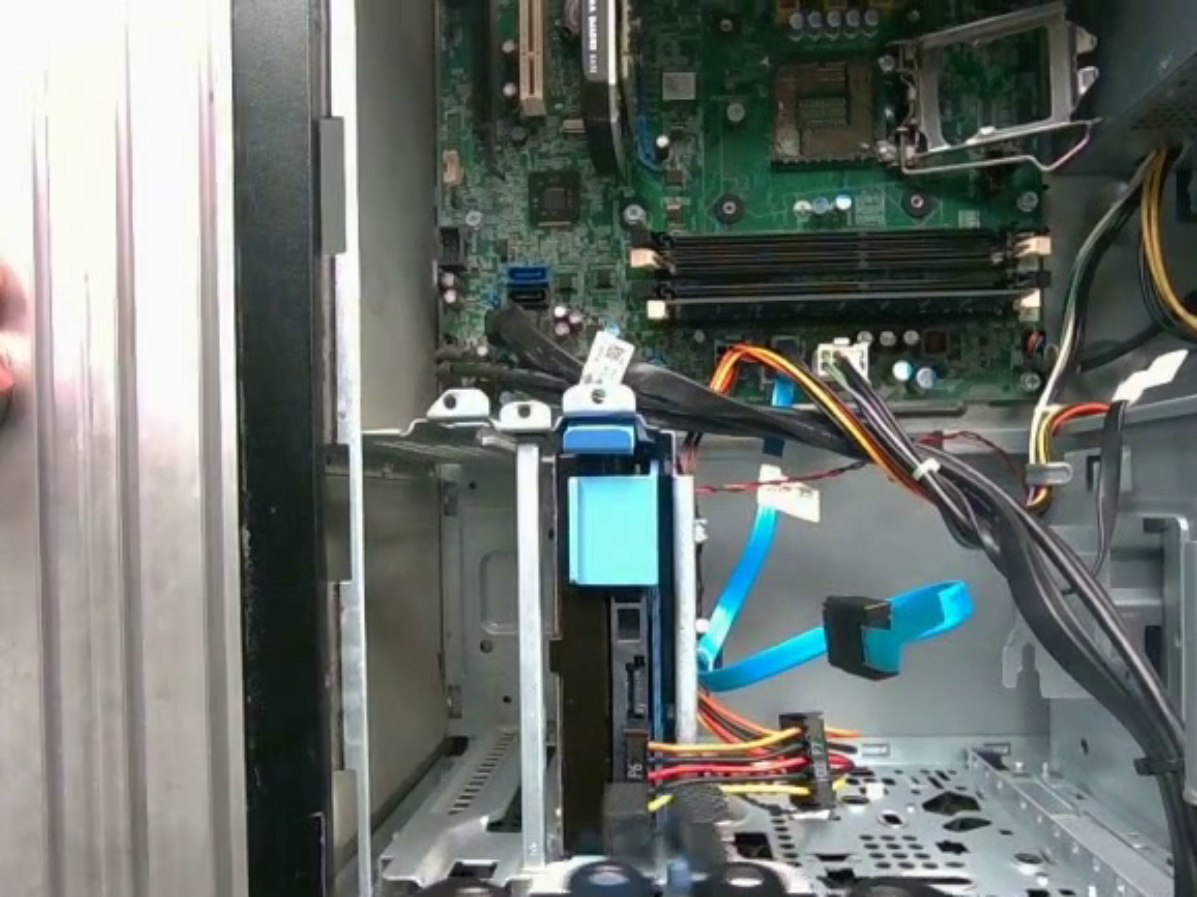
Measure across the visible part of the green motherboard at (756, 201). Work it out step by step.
Real size ~ 24.2 cm
Edge pixels: (440, 201), (1040, 201)
Size in the image = 1040 - 440 = 600 px
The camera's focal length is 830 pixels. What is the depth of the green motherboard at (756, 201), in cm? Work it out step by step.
Distance = focal length * real size / size in the image = 830 * 24.2 / 600 = 33.5 cm
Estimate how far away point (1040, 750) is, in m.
0.34
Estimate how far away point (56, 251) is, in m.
0.38
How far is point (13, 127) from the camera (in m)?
0.38
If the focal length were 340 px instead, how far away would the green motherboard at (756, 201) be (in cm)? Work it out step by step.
Distance = focal length * real size / size in the image = 340 * 24.2 / 600 = 13.7 cm
